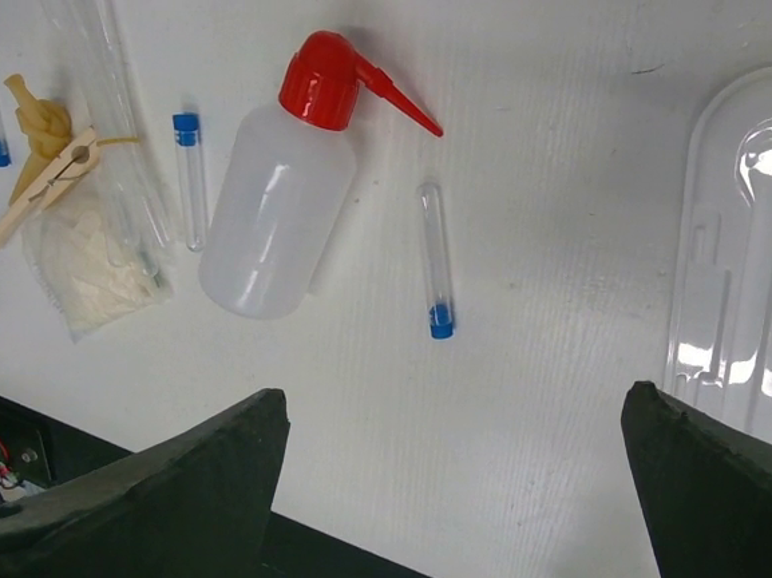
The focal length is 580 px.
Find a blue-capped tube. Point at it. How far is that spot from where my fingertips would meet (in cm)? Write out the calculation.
Where the fingertips would meet: at (454, 395), depth: about 14.9 cm
Blue-capped tube: at (438, 261), depth: about 31.8 cm
Forward = object depth - fingertip depth = 31.8 - 14.9 = 16.9 cm
Right of the fingertips: about -1.1 cm
Down from the fingertips: about -5.3 cm
Straight-line distance = sqrt(forward^2 + right^2 + down^2) = sqrt(16.9^2 + (-1.1)^2 + (-5.3)^2) = 17.7 cm
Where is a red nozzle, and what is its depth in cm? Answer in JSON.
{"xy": [323, 83], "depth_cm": 26.0}
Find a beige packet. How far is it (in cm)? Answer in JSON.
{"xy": [92, 261], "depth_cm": 38.7}
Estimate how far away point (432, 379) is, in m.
0.350
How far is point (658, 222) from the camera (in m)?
0.270
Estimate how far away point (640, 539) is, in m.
0.339
